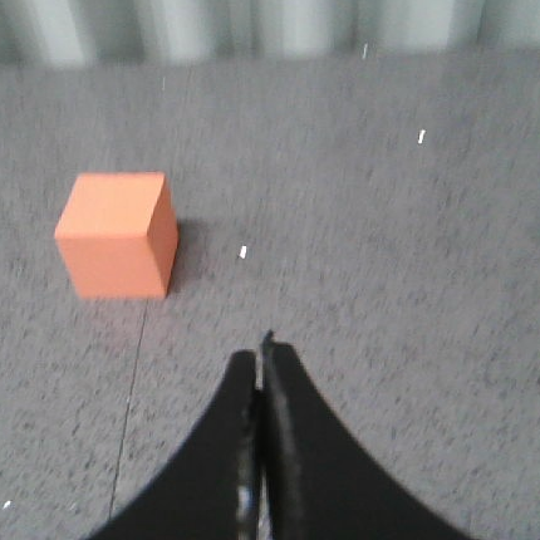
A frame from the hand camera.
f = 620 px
Right now, the orange cube at x=118, y=226 is 0.286 metres from the gripper tips.
